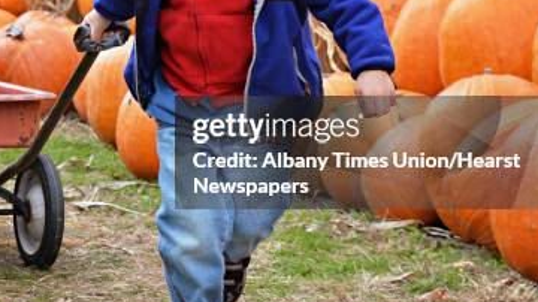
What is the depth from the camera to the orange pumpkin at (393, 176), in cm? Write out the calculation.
Opposite edges: (410, 117), (427, 223)
Physical span across the view ≈ 36.3 cm
Span in pixels = √((427 - 410)² + (223 - 117)²) = 107 px
Focal length ≈ 1520 px
Depth = focal length × physical span / span in pixels = 1520 × 36.3 / 107 = 515.7 cm
